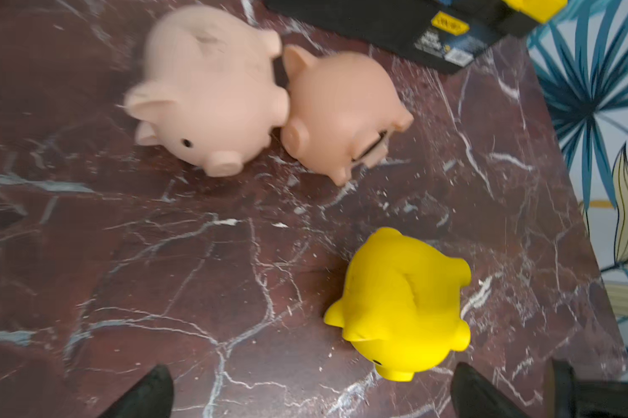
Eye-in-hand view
[request] Turn the picture a full 360 degrees. Is the yellow piggy bank now to the right or left of the pig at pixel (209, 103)?
A: left
B: right
[reply] B
[request] If the pig is tapped gently on its left side as the camera sees it, so it shifts a bit, are the yellow piggy bank and the pig further apart or closer together afterwards?
A: closer together
B: further apart
[reply] A
